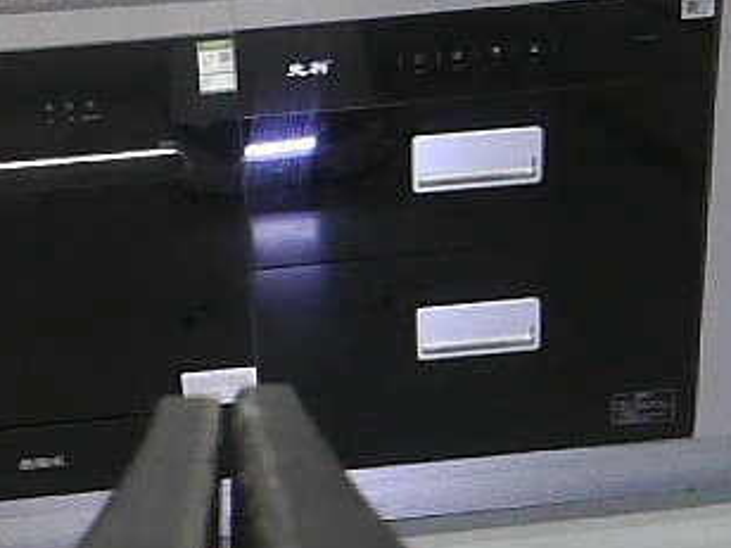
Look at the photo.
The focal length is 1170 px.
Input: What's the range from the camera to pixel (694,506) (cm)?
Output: 177cm.
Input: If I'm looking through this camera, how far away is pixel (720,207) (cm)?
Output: It's roughly 159cm from the lens.
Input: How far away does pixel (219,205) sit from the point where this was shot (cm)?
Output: 147cm from the camera.
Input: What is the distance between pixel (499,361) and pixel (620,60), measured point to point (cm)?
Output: Roughly 43cm.
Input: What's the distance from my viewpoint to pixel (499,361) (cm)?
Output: 164cm or so.
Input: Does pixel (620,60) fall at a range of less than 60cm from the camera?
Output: No
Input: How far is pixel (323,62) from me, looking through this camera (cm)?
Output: Estimated at 142cm.
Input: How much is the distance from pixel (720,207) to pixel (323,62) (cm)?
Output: Best guess: 55cm.
